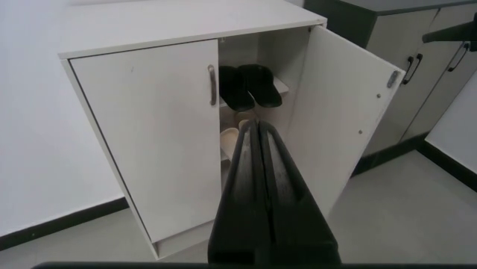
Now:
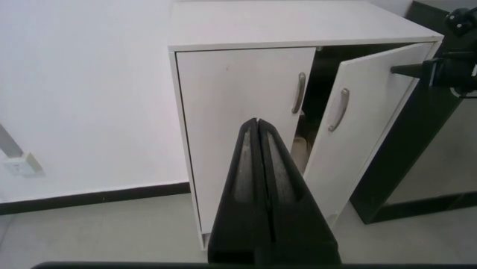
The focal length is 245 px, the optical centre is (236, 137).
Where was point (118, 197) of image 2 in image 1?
[54, 229]
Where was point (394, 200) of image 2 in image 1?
hidden
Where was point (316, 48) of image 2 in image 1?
[218, 39]
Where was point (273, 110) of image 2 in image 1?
[191, 105]
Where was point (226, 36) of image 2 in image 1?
[123, 38]
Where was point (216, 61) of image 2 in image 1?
[117, 64]
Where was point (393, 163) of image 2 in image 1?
hidden
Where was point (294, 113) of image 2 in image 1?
[212, 105]
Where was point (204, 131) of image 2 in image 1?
[124, 137]
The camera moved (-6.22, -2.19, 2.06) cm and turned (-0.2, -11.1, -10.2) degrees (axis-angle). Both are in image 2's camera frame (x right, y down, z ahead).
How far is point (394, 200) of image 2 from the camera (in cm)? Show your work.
In image 1: hidden, so can't triangulate
Depth ≈ 99.1 cm
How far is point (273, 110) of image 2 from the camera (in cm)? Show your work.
In image 1: (191, 105)
Lens distortion: small
Corrected for the turn = (191, 105) rotated by (0.2, 11.1, 10.2) degrees = (245, 101)
Parallax in x = 245 − 273 = -28 px
Pixels from centre = 245 − 236 = 9 px
Depth = (focal length × move right − pixels from centre × move ahead) ÷ parallax = (245 × (-6.22) − 9 × 2.06) ÷ (-28) = (-1523.9 − 18.54) ÷ (-28) = -1542.44 ÷ (-28) = 55.1 cm
